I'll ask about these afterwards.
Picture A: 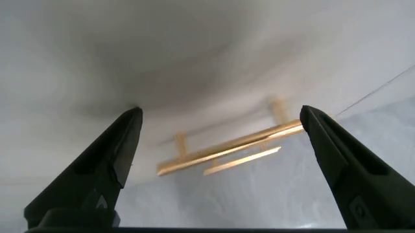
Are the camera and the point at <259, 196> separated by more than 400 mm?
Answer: yes
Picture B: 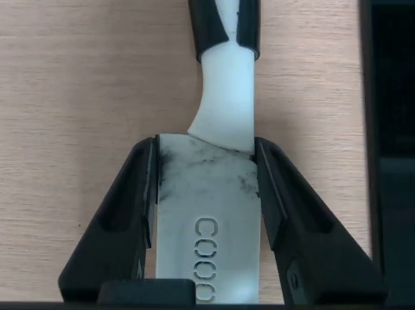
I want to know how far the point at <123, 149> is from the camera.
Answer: 147 mm
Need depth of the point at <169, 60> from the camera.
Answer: 148 mm
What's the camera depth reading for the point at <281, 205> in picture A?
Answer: 602 mm
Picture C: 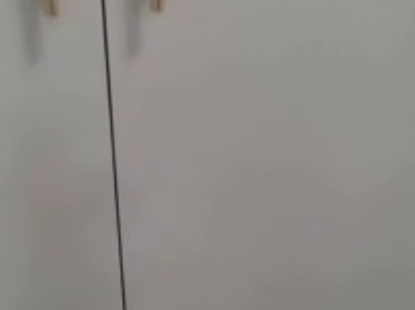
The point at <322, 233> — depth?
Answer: 727 mm
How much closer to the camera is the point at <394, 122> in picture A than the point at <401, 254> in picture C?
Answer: 188 mm
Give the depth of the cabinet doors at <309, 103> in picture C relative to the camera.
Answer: 635 mm
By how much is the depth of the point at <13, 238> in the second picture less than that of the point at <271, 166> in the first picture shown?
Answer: 489 mm
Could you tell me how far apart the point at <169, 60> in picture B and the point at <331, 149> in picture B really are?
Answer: 97 mm
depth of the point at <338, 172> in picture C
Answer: 685 mm
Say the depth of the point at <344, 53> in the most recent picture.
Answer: 614 mm
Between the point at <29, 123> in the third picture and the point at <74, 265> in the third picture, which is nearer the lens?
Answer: the point at <29, 123> in the third picture
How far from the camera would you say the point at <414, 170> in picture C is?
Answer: 702 mm
